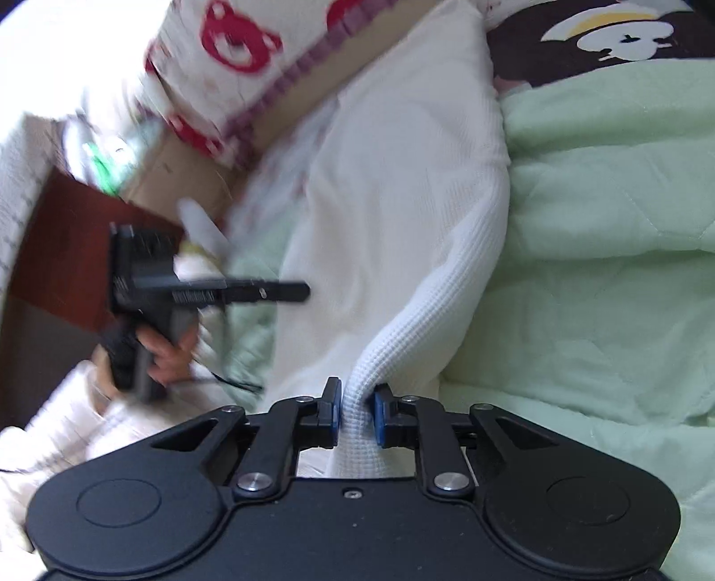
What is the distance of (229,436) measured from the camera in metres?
0.08

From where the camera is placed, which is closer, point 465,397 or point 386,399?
point 386,399

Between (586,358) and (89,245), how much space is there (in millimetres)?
1009

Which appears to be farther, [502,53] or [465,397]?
[502,53]

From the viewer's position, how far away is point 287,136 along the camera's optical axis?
0.82 m

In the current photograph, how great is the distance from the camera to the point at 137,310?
0.23 m

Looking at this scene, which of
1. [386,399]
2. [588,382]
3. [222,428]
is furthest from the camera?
[588,382]

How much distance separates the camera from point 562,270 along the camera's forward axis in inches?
6.48

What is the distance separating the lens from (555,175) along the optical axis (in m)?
0.17

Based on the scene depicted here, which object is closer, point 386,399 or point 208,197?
point 386,399

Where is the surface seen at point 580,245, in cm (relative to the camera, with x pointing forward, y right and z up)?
(15.1, 12.7, 3.7)

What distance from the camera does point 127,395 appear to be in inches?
10.59

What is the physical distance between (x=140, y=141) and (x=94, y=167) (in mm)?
198

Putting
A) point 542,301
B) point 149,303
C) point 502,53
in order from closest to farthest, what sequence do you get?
point 542,301
point 149,303
point 502,53

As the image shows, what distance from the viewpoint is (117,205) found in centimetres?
72.9

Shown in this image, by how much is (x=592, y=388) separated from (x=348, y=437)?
12.2 centimetres

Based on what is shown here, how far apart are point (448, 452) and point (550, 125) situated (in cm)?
23.6

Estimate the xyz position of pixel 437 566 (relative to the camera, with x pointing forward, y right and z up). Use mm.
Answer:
(36, 12, -37)

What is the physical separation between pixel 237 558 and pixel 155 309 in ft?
0.81

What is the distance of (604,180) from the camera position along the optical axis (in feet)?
0.47

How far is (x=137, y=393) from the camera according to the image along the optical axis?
10.52 inches

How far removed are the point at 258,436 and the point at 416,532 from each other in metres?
0.05

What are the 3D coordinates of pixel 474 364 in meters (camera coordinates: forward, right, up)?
(0.195, 0.075, -0.033)
